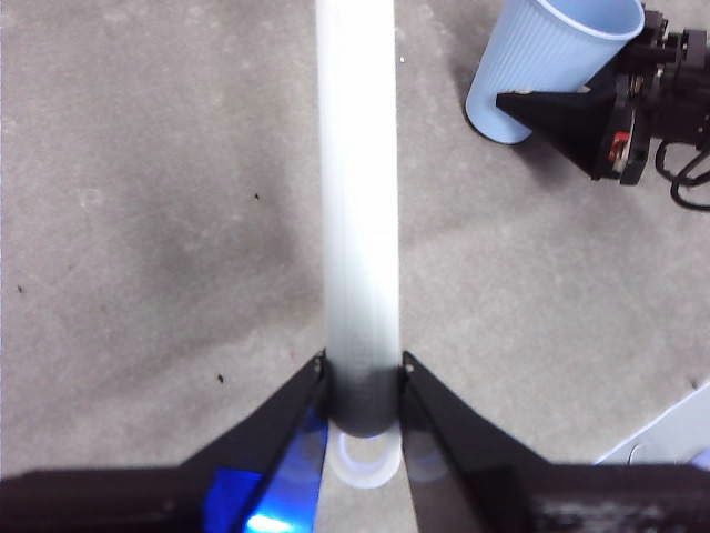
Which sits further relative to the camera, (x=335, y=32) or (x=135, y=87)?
(x=135, y=87)

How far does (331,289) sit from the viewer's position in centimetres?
11.8

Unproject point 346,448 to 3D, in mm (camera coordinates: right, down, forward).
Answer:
(-4, 44, 122)

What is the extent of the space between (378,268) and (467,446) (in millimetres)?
45

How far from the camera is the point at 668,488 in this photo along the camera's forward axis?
54mm

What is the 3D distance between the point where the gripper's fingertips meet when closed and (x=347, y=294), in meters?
0.027

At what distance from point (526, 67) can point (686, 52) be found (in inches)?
3.57

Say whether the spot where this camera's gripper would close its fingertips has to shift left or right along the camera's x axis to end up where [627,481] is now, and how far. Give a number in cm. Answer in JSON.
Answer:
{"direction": "right", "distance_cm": 2.9}

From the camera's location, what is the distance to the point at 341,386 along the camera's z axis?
0.120 metres

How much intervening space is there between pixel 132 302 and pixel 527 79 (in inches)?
10.95

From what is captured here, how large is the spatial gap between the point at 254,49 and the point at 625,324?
0.338m

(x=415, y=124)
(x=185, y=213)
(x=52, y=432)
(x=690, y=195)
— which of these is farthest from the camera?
(x=690, y=195)

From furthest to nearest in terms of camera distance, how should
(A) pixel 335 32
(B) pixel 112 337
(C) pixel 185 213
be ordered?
(C) pixel 185 213, (B) pixel 112 337, (A) pixel 335 32

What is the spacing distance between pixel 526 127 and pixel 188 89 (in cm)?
24.0

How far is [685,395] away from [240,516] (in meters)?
0.374

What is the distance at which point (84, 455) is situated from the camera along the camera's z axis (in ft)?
0.874

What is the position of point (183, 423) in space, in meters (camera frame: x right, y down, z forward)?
(-0.100, 0.087, 0.281)

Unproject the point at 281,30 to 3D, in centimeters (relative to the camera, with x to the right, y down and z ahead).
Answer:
(-6.4, -18.4, 39.2)

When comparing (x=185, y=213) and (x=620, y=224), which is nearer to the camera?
(x=185, y=213)

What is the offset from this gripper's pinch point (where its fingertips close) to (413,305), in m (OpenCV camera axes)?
(0.033, -0.001, 0.200)

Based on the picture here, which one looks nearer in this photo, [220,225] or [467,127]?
[220,225]

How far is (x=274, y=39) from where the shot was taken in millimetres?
388

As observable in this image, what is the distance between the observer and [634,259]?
1.253ft

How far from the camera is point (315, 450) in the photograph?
11.2 centimetres

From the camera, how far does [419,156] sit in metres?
0.377

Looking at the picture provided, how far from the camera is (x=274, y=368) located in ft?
0.986

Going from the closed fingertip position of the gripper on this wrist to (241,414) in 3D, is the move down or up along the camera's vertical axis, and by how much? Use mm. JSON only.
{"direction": "down", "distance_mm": 57}
